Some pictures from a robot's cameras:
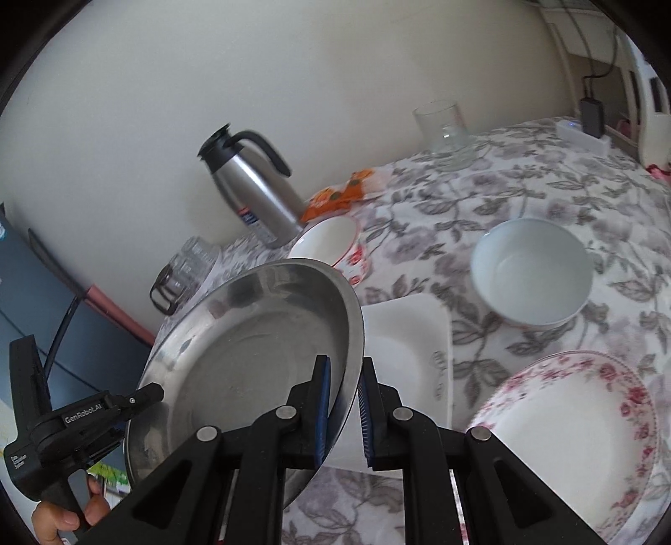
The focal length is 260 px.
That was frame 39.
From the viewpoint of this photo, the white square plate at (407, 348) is twenty-four centimetres away.
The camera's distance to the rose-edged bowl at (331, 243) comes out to thirty-eight centimetres.
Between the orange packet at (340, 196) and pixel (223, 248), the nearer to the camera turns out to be the orange packet at (340, 196).
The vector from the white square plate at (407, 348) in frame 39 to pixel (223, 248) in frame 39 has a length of seventy-two centimetres.
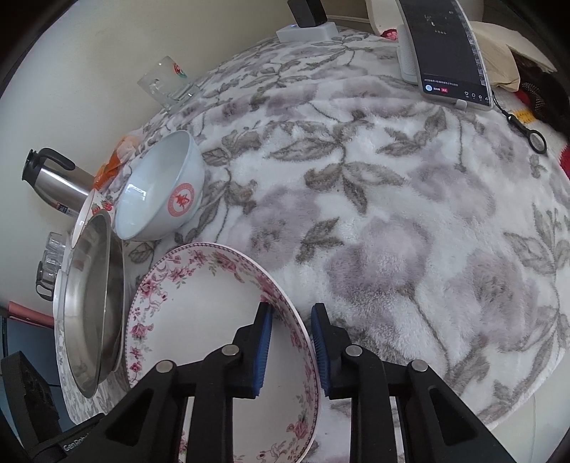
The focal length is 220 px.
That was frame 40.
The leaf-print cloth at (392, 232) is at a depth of twelve centimetres.
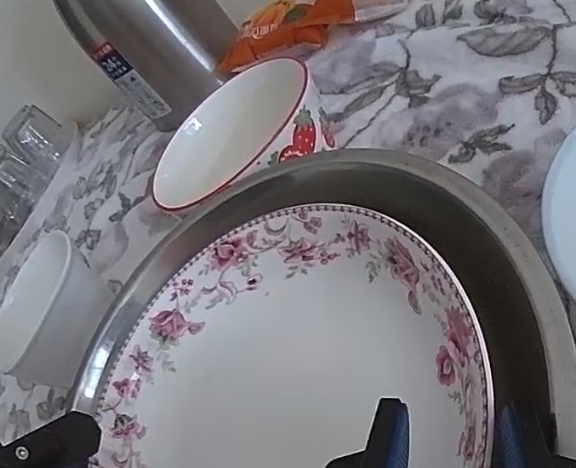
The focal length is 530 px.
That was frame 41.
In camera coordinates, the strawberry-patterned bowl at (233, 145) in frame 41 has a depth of thirty-six centimetres.
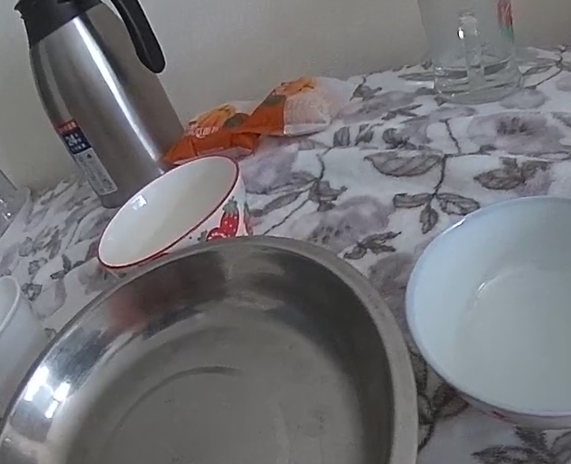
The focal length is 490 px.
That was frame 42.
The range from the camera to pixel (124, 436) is twenty-three centimetres.
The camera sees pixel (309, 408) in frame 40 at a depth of nine centimetres.
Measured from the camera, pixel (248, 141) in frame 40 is nineteen centimetres away.
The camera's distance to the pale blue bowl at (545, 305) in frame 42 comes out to nineteen centimetres.
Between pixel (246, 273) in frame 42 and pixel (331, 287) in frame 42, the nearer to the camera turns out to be pixel (331, 287) in frame 42.
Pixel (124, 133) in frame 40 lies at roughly forty-two centimetres from the camera.
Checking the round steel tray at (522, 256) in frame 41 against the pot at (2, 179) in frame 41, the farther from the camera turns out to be the pot.
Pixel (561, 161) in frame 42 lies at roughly twenty-eight centimetres from the camera.
